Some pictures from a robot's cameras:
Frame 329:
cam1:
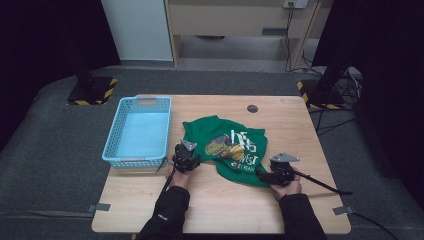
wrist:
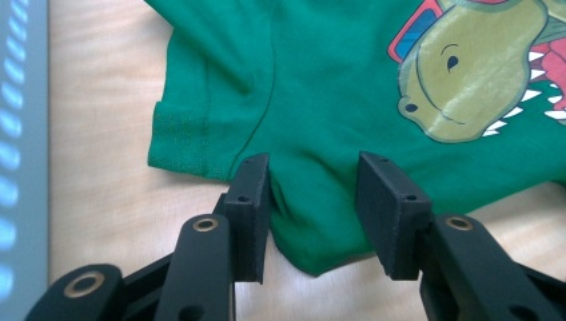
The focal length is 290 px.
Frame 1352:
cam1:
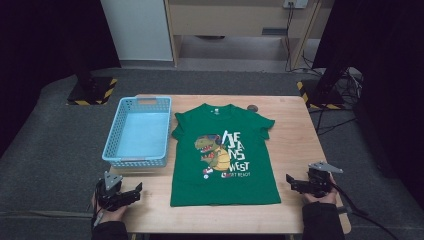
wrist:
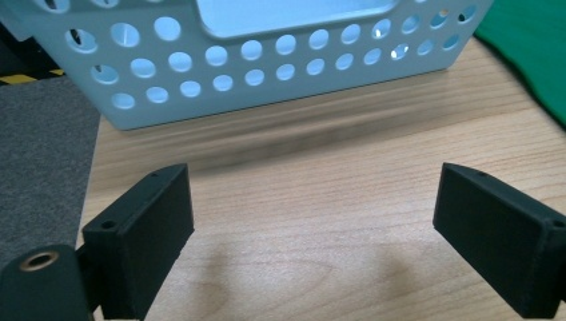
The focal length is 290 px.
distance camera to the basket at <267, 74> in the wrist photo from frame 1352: 13.8 cm
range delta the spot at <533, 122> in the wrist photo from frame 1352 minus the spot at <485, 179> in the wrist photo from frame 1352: 7.4 cm
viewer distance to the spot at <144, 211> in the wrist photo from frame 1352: 6.6 cm
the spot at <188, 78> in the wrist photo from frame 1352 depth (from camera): 12.9 cm
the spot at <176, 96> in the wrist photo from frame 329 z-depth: 12.3 cm
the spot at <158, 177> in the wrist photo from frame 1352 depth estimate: 8.1 cm
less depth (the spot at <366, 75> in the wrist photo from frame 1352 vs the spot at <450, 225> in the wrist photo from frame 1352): the spot at <450, 225> in the wrist photo from frame 1352
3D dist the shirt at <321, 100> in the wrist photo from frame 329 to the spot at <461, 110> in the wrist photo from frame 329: 5.3 cm
